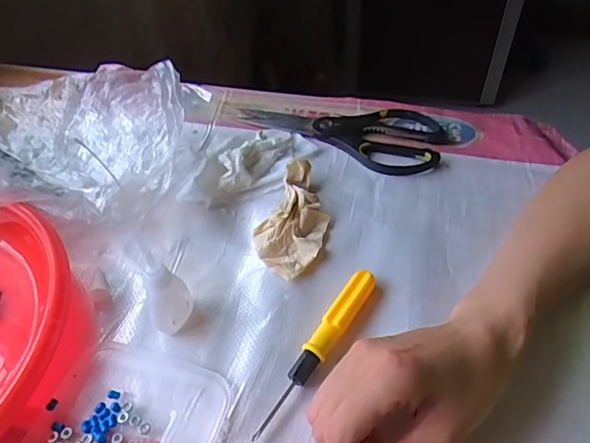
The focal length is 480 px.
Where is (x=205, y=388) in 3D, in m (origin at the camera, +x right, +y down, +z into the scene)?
(-0.061, 0.113, 0.325)

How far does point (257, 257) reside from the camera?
0.393 m

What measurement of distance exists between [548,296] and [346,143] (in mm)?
240

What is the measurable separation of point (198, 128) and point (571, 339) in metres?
0.406

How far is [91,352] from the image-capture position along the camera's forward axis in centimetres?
35.0

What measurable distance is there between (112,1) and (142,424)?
3.606 ft

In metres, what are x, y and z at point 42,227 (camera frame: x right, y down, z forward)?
(-0.209, 0.005, 0.394)

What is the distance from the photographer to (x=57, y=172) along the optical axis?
439mm

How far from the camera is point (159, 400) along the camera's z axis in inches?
12.70

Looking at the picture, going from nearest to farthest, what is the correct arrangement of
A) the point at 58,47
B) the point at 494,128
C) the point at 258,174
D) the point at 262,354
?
1. the point at 262,354
2. the point at 258,174
3. the point at 494,128
4. the point at 58,47

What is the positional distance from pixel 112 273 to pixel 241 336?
131 millimetres

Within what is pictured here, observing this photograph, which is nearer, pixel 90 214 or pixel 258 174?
pixel 90 214

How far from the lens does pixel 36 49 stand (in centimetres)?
127.6

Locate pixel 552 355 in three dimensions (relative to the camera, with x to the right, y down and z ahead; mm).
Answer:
(178, 92, 330)

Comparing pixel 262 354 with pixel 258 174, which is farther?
pixel 258 174

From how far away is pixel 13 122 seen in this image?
0.489m

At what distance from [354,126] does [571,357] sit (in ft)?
0.980

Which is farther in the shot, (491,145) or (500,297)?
(491,145)

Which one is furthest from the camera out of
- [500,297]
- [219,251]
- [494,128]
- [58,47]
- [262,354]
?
[58,47]

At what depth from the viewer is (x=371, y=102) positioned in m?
0.547

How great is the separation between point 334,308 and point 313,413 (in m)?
0.085

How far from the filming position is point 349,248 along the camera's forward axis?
1.319 ft

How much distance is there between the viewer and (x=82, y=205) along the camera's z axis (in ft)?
1.372
